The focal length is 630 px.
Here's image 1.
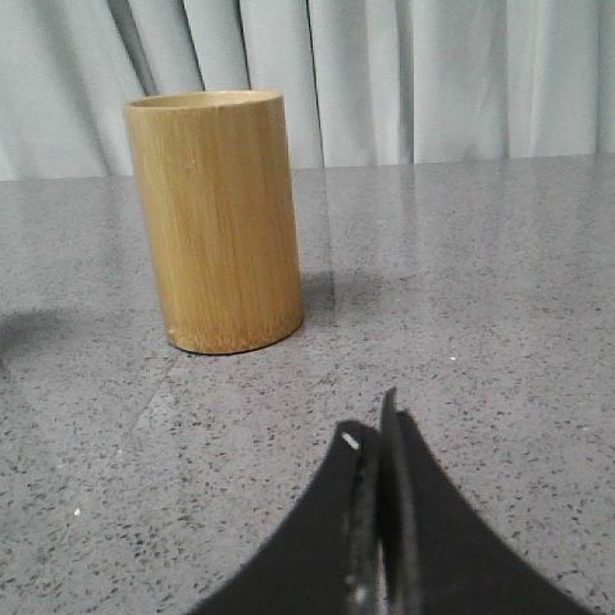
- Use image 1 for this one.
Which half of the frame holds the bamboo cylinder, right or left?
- Left
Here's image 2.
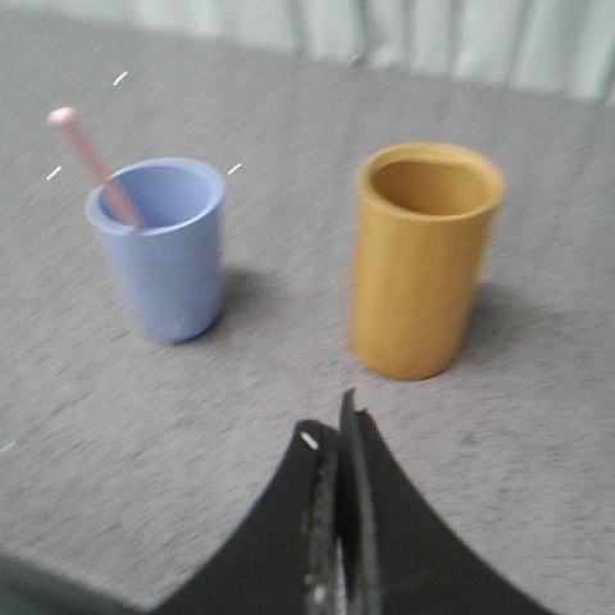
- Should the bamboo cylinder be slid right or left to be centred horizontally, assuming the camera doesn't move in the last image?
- Left
